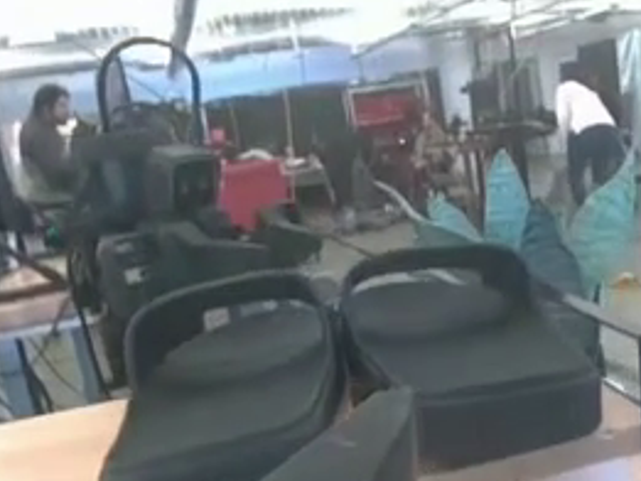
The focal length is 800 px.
less depth (the spot at (335, 155) vs the spot at (521, 273))	the spot at (521, 273)
the spot at (563, 65) z distance from camera	4.98 meters
spatial distance the spot at (433, 89) to the spot at (89, 217)	4.69 meters
real distance the spot at (45, 8) to the spot at (521, 273)	4.93 meters
